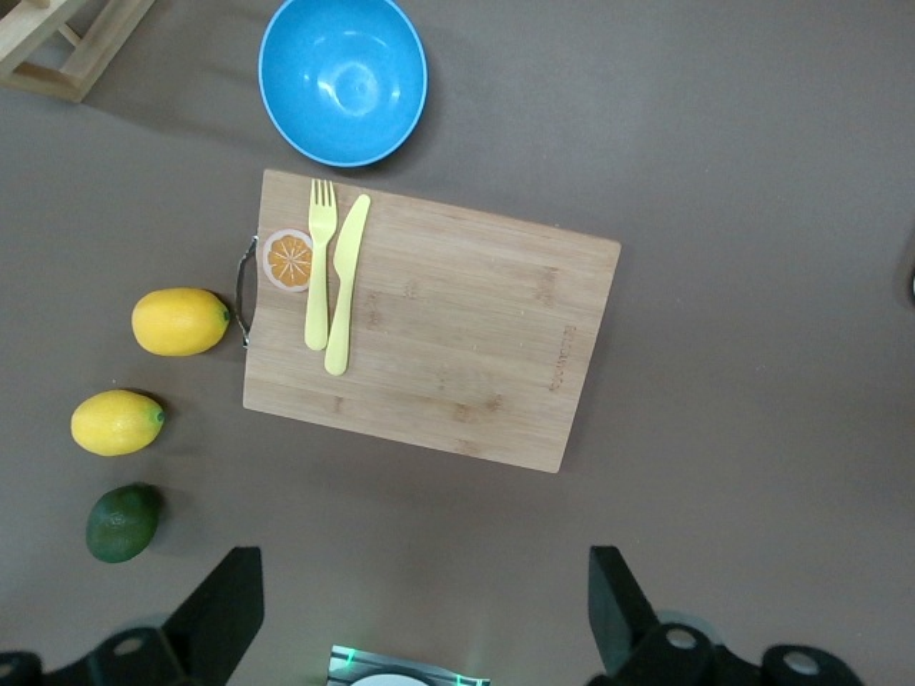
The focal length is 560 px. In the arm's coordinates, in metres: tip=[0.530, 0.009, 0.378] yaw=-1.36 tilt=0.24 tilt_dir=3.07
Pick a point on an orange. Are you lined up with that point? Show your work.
Orange: pixel (288, 250)
Going straight down, the gripper lands at: (477, 291)
Error right in the image ≈ -0.174 m
Error up in the image ≈ 0.040 m
Image right, in the arm's axes = (cos(yaw), sin(yaw)) = (cos(-1.36), sin(-1.36)) = (0.209, -0.978)
Image up, in the arm's axes = (-sin(yaw), cos(yaw)) = (0.978, 0.209)
Move = error right × image right + error up × image up = -0.174 × (0.209, -0.978) + 0.040 × (0.978, 0.209) = (0.003, 0.179) m
Target = tip + move = (0.530, 0.009) + (0.003, 0.179) = (0.533, 0.188) m
Length of the move = √(0.003² + 0.179²) = 0.179 m
Lined up (within 0.02 m)? 0.179 ≥ 0.02, so no
